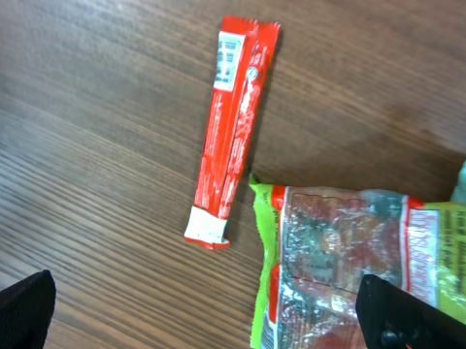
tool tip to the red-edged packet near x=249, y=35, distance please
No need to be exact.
approx. 15 centimeters

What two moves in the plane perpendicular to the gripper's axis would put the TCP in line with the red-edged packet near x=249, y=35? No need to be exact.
2 centimeters right and 7 centimeters up

